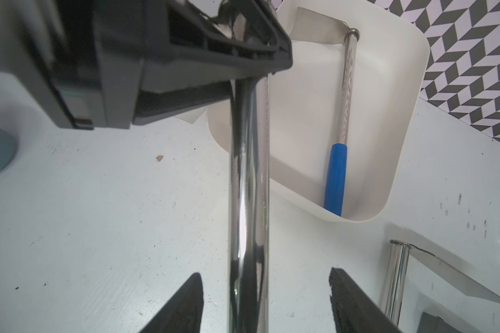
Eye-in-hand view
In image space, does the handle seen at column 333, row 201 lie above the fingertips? yes
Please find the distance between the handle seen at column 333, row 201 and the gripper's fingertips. 23.5 centimeters
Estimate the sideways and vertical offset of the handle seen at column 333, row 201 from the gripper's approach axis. 12.9 centimeters right, 8.1 centimeters down
